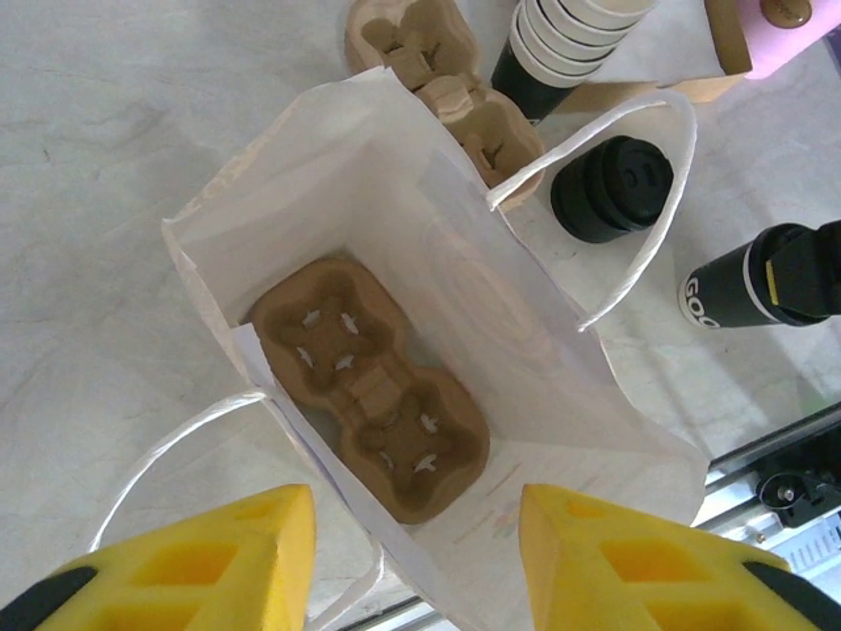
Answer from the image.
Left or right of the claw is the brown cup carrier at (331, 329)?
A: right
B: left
B
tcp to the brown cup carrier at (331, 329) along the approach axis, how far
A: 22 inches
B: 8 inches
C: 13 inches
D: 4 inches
C
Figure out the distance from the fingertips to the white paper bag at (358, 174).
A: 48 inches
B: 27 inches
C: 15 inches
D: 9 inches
D
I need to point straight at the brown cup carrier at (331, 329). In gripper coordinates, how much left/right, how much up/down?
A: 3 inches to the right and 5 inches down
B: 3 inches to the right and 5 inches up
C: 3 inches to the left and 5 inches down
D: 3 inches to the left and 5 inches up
C
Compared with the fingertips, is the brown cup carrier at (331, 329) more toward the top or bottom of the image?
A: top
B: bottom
A
